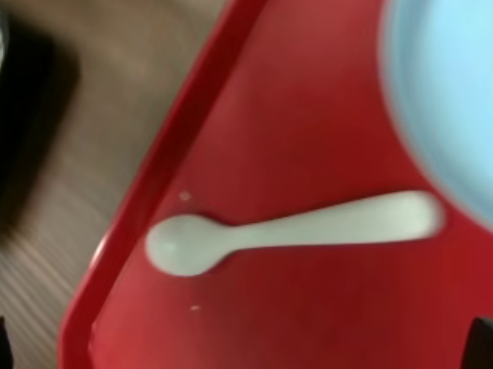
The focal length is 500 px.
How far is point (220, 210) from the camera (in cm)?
27.8
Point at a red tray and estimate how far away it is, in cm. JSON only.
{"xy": [303, 341], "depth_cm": 25.5}
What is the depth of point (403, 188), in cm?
23.7
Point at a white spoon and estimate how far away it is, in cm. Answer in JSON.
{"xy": [393, 217], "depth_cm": 23.1}
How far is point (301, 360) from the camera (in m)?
0.255
